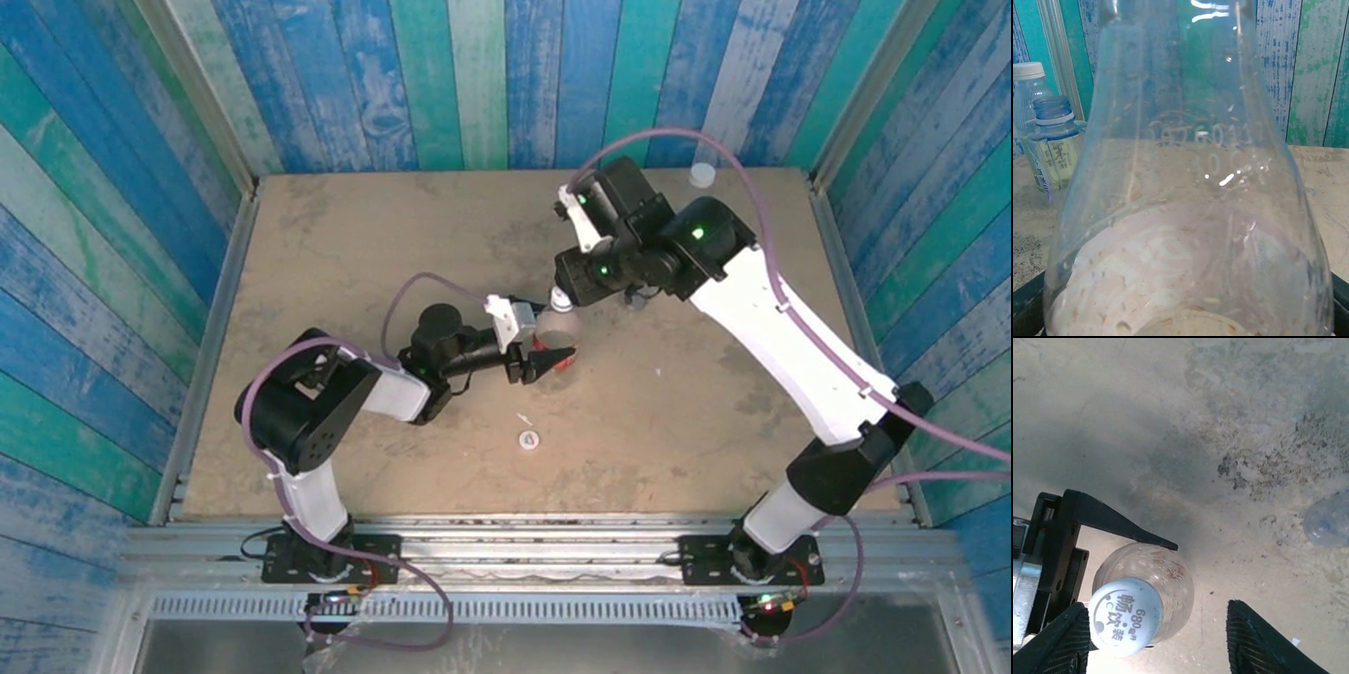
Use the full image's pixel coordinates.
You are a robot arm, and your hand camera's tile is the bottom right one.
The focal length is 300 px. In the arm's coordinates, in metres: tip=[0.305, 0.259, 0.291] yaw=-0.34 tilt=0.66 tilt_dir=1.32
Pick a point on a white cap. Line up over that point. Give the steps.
White cap: pixel (1126, 617)
Spot straight below the gripper: (1163, 606)
Offset right in the picture ≈ -0.015 m
Offset up in the picture ≈ -0.004 m
Picture right, in the arm's axes = (cos(yaw), sin(yaw)) = (cos(-0.34), sin(-0.34)) = (0.943, -0.333)
Picture up, in the arm's axes = (-sin(yaw), cos(yaw)) = (0.333, 0.943)
Move = offset right · picture right + offset up · picture up = -0.015 · (0.943, -0.333) + (-0.004) · (0.333, 0.943) = (-0.015, 0.001) m
Goal = tip + move = (0.305, 0.259) + (-0.015, 0.001) = (0.290, 0.260) m
Distance to move = √((-0.015)² + 0.001²) = 0.015 m
Lined up before the move (within 0.02 m)? 0.015 < 0.02, so yes
